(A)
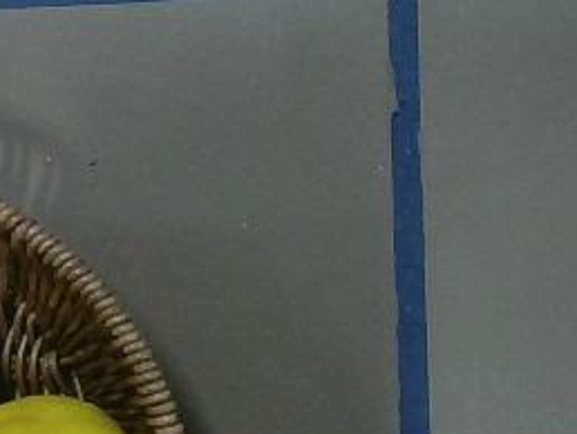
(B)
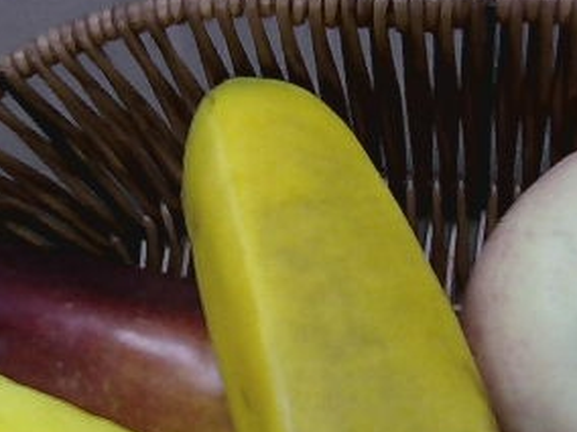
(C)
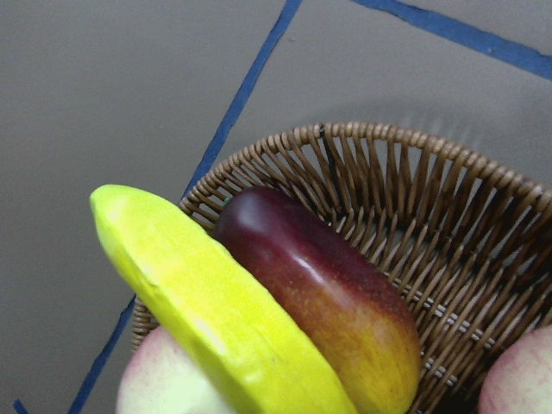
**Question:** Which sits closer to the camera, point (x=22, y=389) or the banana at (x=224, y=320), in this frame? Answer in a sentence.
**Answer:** The banana at (x=224, y=320) is nearer.

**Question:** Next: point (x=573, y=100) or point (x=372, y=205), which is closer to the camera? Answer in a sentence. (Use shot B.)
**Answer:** The closer one is point (x=372, y=205).

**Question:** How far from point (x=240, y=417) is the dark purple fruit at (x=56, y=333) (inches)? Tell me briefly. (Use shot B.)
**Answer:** 2.0 inches or so.

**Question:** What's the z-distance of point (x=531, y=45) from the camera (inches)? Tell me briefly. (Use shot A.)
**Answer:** 13.1 inches or so.

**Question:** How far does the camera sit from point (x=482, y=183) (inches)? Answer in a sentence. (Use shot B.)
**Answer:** It's roughly 8.5 inches from the lens.

